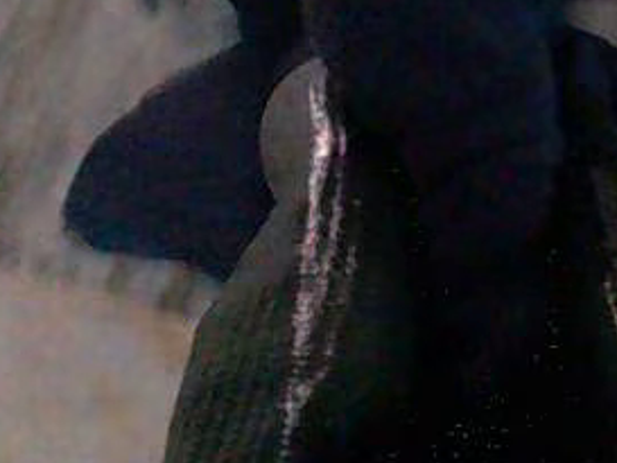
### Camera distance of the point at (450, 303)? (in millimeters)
66 mm

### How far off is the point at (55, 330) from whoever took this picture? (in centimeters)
74.9 cm

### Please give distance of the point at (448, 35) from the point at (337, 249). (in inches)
0.7 in

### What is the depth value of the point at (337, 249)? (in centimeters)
6.2 cm

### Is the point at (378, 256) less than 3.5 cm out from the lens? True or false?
false

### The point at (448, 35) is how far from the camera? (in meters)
0.065 m

